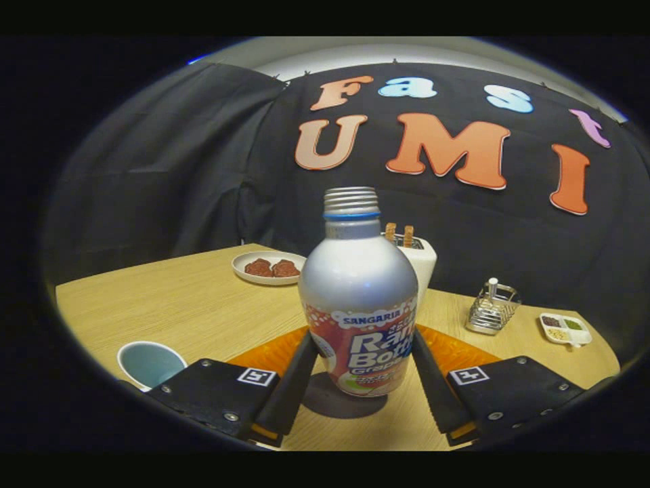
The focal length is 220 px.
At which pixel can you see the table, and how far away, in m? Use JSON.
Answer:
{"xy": [189, 306], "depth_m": 0.361}

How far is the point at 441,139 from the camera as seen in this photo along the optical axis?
554mm

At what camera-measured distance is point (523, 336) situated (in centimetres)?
29.5

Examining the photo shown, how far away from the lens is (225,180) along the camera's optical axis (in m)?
0.848

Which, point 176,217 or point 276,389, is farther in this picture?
point 176,217

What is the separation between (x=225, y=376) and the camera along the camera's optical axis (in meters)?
0.070

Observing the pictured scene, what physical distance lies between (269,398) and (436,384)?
0.233 ft

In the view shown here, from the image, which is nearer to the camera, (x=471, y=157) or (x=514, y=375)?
(x=514, y=375)

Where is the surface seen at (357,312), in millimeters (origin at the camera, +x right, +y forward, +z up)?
(14, 92, -34)

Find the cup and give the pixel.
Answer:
[149, 363]

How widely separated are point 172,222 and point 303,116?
73.0cm

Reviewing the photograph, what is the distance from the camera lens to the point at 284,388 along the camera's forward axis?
7.2 centimetres

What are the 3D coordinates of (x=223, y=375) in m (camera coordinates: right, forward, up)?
(-0.046, 0.070, -0.062)

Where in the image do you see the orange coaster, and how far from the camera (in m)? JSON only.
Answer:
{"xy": [460, 352], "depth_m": 0.087}

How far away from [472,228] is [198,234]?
1.017 meters

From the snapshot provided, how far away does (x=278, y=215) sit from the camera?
37.85 inches

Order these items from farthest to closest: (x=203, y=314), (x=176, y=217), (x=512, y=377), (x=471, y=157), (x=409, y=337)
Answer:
(x=176, y=217) > (x=471, y=157) > (x=203, y=314) > (x=409, y=337) > (x=512, y=377)

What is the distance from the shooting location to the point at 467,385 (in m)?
0.054

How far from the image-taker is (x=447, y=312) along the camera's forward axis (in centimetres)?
42.9

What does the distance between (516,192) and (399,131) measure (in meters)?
0.438
